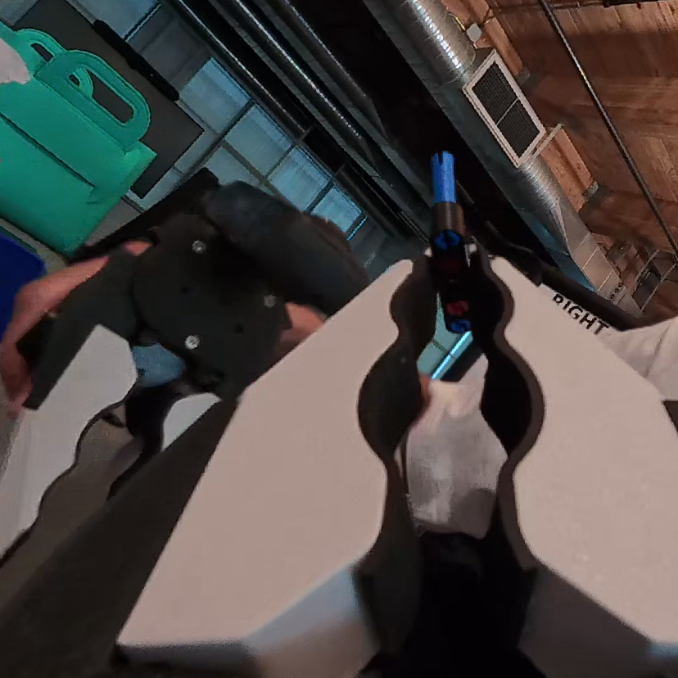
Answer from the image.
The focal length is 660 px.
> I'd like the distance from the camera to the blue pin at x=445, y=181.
5.5 inches
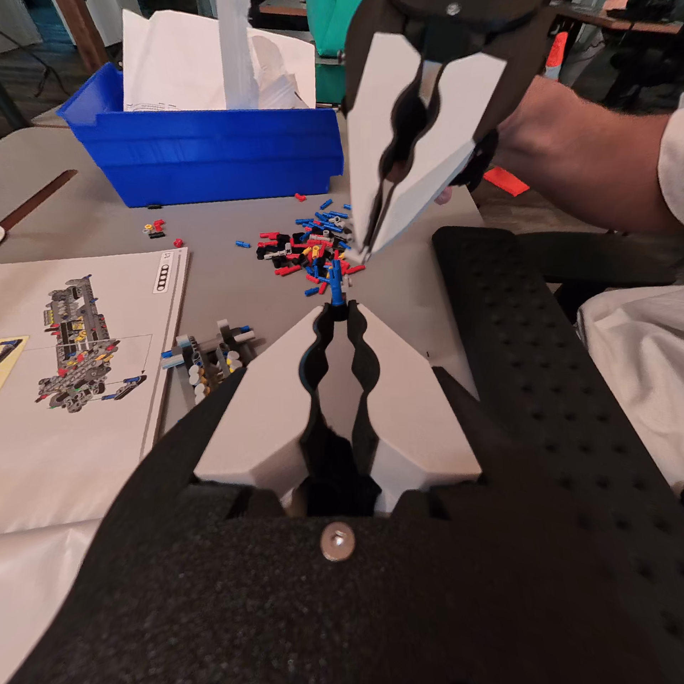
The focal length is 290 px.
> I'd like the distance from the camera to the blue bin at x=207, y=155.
13.3 inches
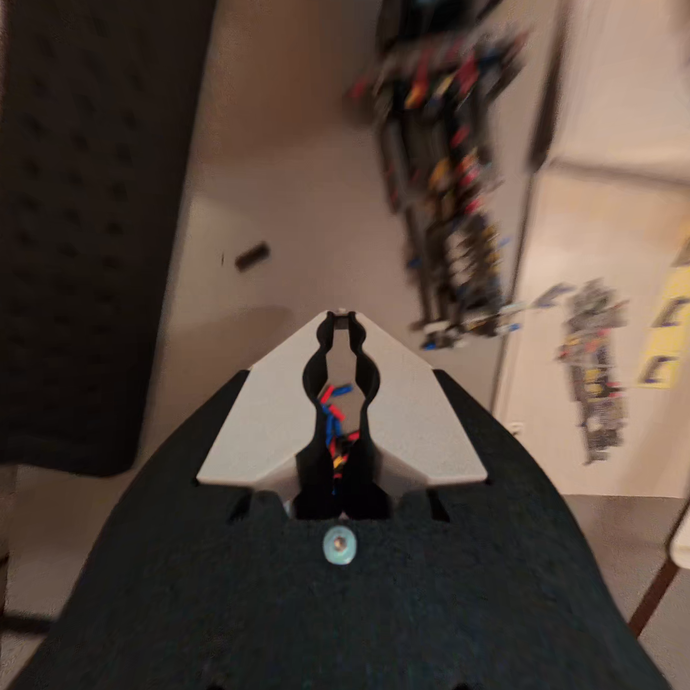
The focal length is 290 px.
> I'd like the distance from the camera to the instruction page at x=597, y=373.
9.3 inches
